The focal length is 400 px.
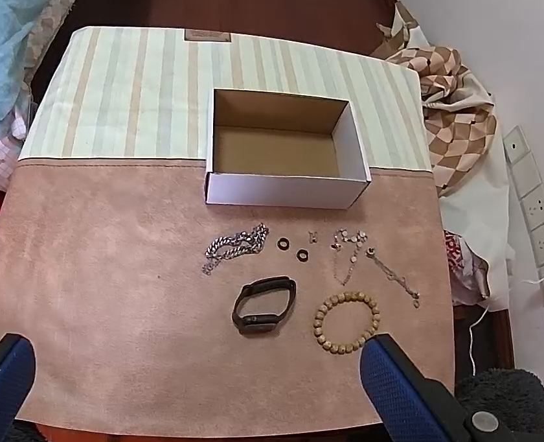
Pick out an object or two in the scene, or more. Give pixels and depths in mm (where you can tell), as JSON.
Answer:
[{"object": "wooden bead bracelet", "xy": [346, 321]}, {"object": "small table", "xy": [114, 300], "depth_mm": 391}, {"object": "silver chain", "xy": [235, 245]}, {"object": "black wristband", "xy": [263, 304], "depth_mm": 425}]

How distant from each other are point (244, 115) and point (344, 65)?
235 mm

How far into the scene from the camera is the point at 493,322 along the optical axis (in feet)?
3.101

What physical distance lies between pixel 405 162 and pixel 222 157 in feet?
0.870

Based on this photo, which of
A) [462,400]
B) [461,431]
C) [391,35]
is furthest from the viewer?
[391,35]

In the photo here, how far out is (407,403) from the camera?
89 mm

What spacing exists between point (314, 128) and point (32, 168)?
0.376 metres

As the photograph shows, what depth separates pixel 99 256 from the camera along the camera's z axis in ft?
1.336

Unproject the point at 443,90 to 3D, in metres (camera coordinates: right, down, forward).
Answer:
(0.460, -0.332, 0.935)

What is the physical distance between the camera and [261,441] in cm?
74.6

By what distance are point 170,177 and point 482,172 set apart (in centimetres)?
83.3

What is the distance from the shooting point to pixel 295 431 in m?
0.374

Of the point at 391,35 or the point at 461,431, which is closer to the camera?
the point at 461,431

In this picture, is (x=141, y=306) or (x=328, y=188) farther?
(x=328, y=188)

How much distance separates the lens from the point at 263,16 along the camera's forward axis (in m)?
1.330

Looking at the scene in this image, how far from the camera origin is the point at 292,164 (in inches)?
20.02

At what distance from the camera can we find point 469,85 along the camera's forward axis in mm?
1006

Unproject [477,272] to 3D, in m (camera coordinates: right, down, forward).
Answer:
(0.481, 0.115, 0.828)
